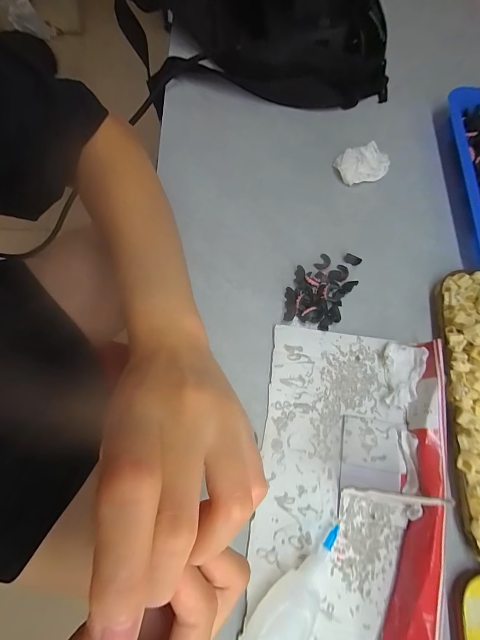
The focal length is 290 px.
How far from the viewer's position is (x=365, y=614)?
0.192 metres

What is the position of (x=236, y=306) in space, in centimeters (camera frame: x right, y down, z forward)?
(-0.1, -1.1, 26.3)

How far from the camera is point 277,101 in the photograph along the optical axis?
329mm

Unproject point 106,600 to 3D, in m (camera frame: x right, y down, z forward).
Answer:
(-0.032, 0.069, 0.069)

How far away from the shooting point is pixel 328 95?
0.320 meters

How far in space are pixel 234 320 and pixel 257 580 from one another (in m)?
0.196

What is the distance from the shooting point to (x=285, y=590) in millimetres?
185

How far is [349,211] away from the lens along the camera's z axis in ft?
0.948

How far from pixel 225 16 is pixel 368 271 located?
0.308 meters

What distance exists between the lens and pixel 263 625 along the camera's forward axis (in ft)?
0.579

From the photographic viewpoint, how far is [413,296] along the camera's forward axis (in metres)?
0.266

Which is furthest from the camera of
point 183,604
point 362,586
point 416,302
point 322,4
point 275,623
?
point 322,4

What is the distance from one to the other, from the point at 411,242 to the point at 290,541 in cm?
28.6

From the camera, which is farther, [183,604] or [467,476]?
[467,476]

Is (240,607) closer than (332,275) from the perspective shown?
Yes

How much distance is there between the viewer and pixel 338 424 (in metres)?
0.232

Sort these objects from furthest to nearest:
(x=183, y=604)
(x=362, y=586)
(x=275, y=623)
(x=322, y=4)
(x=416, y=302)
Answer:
1. (x=322, y=4)
2. (x=416, y=302)
3. (x=362, y=586)
4. (x=275, y=623)
5. (x=183, y=604)

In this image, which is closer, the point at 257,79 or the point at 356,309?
the point at 356,309

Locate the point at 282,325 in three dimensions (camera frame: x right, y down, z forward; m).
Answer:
(0.039, 0.006, 0.255)

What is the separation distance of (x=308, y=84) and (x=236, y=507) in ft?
1.240

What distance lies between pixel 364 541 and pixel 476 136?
390 millimetres

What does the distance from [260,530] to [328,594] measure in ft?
0.215

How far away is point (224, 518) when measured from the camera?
0.097 m
